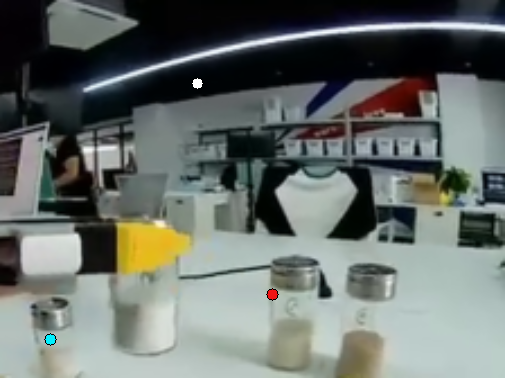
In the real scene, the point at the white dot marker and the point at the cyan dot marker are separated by 5.7 m, point to point.
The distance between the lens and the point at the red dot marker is 0.4 m.
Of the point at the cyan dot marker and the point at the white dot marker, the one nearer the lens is the point at the cyan dot marker.
